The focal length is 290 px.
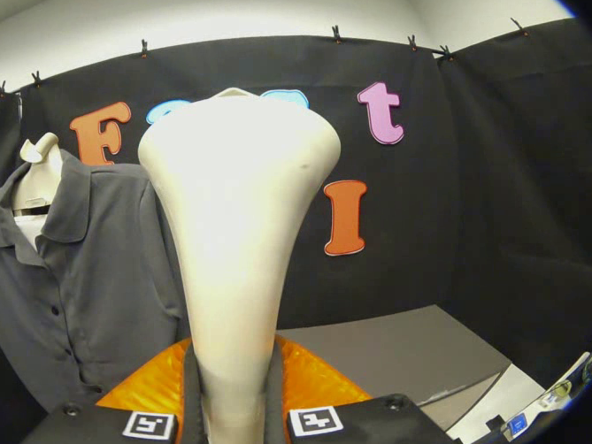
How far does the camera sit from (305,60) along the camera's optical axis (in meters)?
0.966

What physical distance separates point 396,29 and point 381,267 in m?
1.369

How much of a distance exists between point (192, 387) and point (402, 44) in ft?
4.825

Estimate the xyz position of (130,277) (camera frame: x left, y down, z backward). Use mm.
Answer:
(238, 98, -360)

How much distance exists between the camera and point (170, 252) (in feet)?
1.257

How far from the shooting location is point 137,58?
852 millimetres

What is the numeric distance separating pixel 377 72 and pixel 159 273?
1.172 m

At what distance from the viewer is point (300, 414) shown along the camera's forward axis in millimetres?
69

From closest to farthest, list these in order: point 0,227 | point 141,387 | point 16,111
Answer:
point 141,387 → point 0,227 → point 16,111

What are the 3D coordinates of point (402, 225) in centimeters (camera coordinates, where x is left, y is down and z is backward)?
(-45.0, 1.8, -114.0)

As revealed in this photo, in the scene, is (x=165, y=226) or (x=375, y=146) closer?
(x=165, y=226)

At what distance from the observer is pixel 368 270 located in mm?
1159

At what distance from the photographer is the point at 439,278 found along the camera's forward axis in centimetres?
120.3

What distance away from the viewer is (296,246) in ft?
3.616

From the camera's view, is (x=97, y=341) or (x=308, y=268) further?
(x=308, y=268)

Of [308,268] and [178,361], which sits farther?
[308,268]

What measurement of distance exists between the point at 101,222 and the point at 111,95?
35.67 inches

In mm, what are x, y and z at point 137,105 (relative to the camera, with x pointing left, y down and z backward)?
(590, -523, -889)

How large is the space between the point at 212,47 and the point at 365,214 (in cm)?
98.4

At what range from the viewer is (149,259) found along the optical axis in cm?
36.4

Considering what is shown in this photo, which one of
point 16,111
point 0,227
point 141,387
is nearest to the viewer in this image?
point 141,387

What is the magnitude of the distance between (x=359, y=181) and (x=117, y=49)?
1289 millimetres

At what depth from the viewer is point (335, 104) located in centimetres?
101.4
